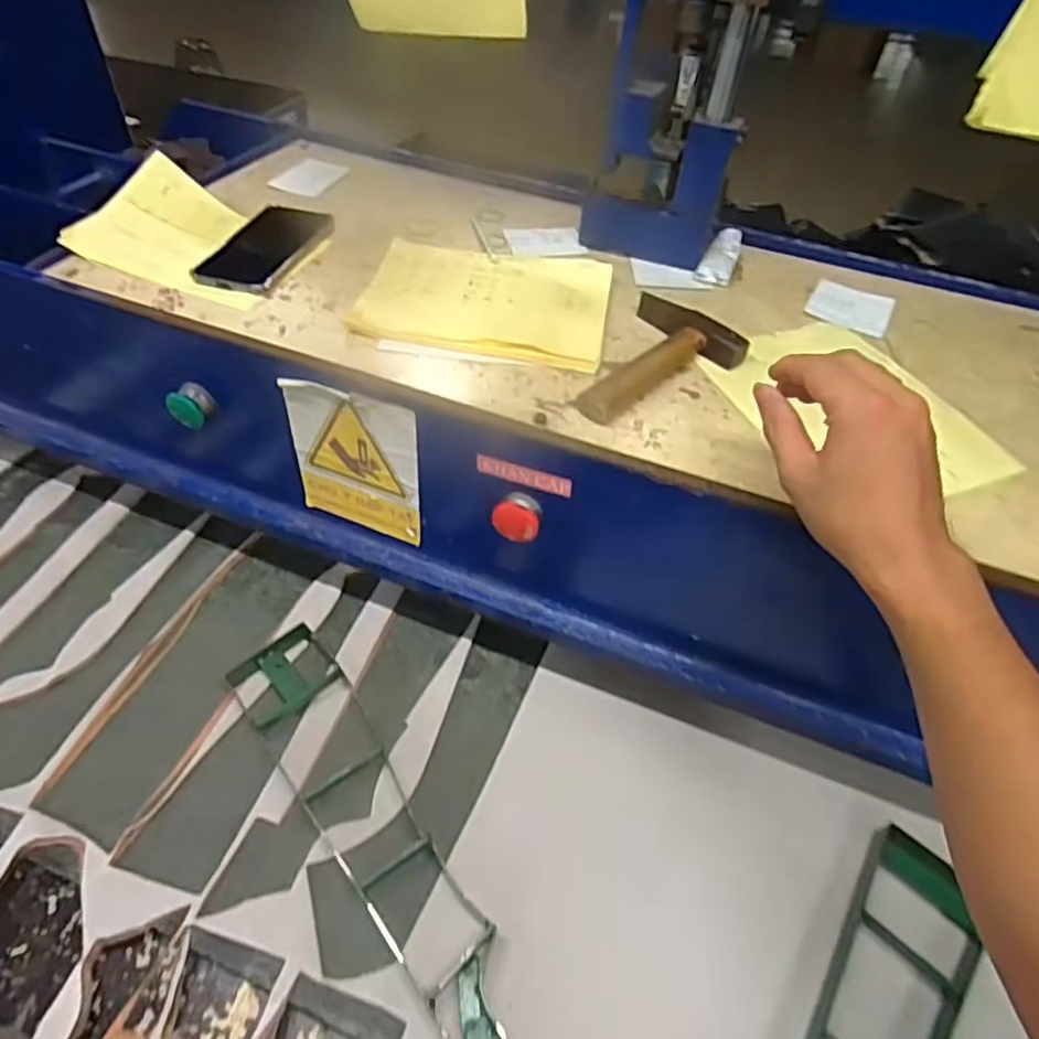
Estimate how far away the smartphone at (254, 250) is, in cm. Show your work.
Edges: (192, 275), (332, 217)
Real size across the view ≈ 15.3 cm
Apparent size = √((332 − 192)² + (275 − 217)²) = 152 px
Focal length ≈ 660 px
Depth = focal length × real size ÷ apparent size = 660 × 15.3 ÷ 152 = 66.4 cm
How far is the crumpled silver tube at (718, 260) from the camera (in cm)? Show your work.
Edges: (739, 229), (707, 285)
Real size across the view ≈ 6.9 cm
Apparent size = √((739 − 707)² + (285 − 229)²) = 64 px
Depth = focal length × real size ÷ apparent size = 660 × 6.9 ÷ 64 = 71.2 cm
